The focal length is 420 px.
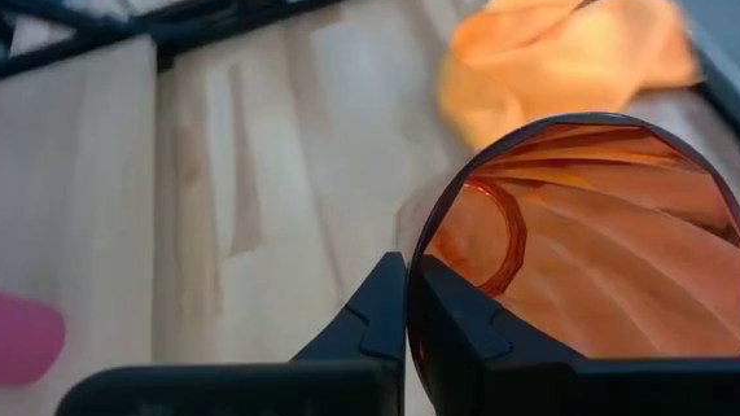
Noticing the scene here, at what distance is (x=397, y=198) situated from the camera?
14.97 inches

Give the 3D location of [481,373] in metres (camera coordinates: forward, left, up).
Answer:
(0.061, -0.016, -0.024)

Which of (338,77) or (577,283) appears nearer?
(577,283)

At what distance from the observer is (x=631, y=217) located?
0.121 meters

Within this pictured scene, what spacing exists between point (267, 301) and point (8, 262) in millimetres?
230

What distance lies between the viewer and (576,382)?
0.039 meters

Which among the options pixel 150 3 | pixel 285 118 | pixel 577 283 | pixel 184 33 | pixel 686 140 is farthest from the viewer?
pixel 150 3

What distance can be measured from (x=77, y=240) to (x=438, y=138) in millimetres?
334

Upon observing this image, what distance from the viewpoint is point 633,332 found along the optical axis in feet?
0.395

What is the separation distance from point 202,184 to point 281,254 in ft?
0.402

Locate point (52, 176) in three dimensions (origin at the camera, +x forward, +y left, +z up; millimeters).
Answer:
(403, 303, 30)

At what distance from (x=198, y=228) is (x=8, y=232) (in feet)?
0.542

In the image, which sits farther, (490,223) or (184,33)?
(184,33)

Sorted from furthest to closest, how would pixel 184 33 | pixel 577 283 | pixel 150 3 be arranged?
pixel 150 3
pixel 184 33
pixel 577 283

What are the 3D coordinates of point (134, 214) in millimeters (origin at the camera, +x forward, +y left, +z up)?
(367, 204, -5)

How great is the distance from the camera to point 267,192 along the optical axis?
40.9cm

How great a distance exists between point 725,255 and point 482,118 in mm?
281

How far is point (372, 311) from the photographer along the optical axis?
0.073 meters

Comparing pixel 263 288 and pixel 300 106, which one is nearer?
pixel 263 288

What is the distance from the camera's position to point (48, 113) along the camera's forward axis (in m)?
0.444

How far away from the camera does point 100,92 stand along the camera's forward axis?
444mm

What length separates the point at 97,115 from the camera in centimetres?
42.8

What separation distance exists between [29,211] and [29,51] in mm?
240
